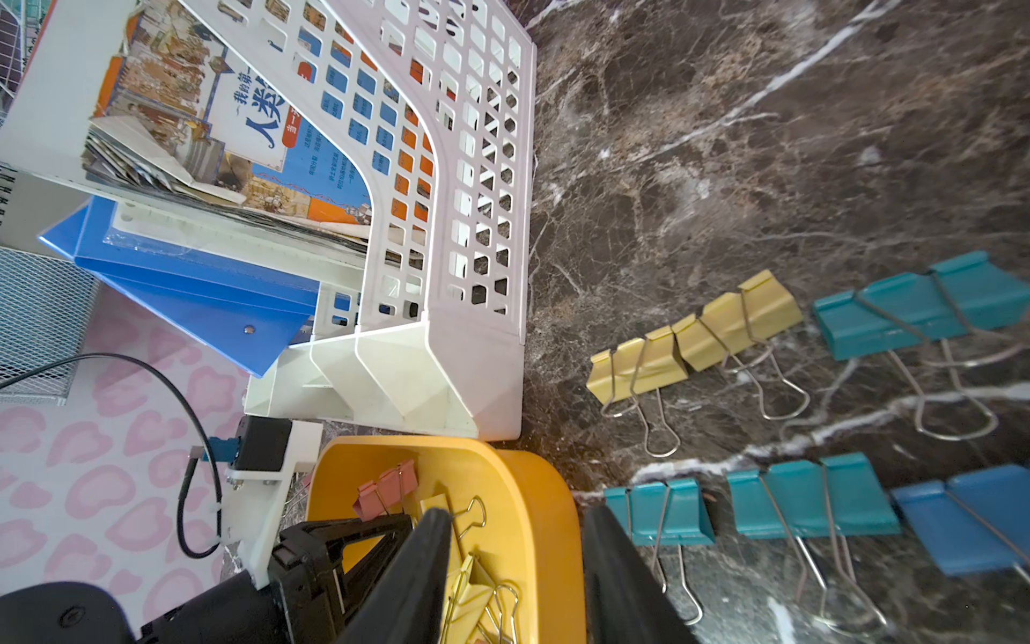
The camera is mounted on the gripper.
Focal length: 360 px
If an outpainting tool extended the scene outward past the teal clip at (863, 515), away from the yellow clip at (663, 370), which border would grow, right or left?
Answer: Right.
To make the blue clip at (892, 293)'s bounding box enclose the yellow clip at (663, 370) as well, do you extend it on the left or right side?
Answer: Left.
